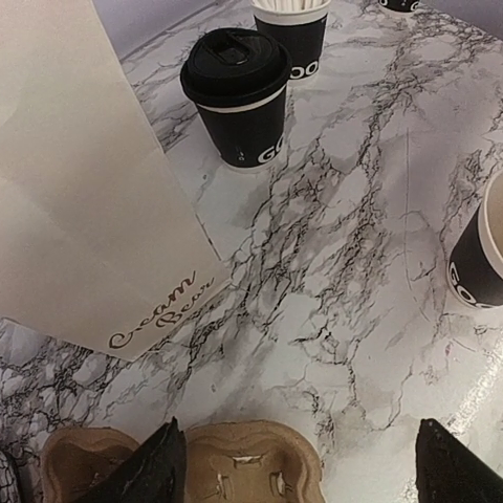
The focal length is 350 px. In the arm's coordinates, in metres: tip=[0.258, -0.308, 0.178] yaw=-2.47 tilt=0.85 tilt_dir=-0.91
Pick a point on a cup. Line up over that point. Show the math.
Cup: at (491, 259)
Going straight down, the gripper lands at: (300, 420)
Gap right in the image ≈ 0.116 m
Gap up in the image ≈ 0.087 m
Image right, in the arm's axes = (cos(yaw), sin(yaw)) = (cos(-2.47), sin(-2.47)) = (-0.783, -0.622)
Image up, in the arm's axes = (-sin(yaw), cos(yaw)) = (0.622, -0.783)
Move = gap right × image right + gap up × image up = 0.116 × (-0.783, -0.622) + 0.087 × (0.622, -0.783) = (-0.037, -0.140) m
Target = tip + move = (0.258, -0.308) + (-0.037, -0.140) = (0.221, -0.448) m
Distance to move = √((-0.037)² + (-0.140)²) = 0.145 m
Lined up before the move (within 0.02 m)? 0.145 ≥ 0.02, so no
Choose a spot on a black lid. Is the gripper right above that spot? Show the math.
Black lid: at (235, 67)
Going straight down, the gripper lands at: (300, 420)
Gap right in the image ≈ -0.044 m
Gap up in the image ≈ 0.233 m
Image right, in the arm's axes = (cos(yaw), sin(yaw)) = (cos(-2.47), sin(-2.47)) = (-0.783, -0.622)
Image up, in the arm's axes = (-sin(yaw), cos(yaw)) = (0.622, -0.783)
Move = gap right × image right + gap up × image up = -0.044 × (-0.783, -0.622) + 0.233 × (0.622, -0.783) = (0.179, -0.155) m
Target = tip + move = (0.258, -0.308) + (0.179, -0.155) = (0.437, -0.463) m
Distance to move = √(0.179² + (-0.155)²) = 0.237 m
Lined up (within 0.02 m)? 0.237 ≥ 0.02, so no
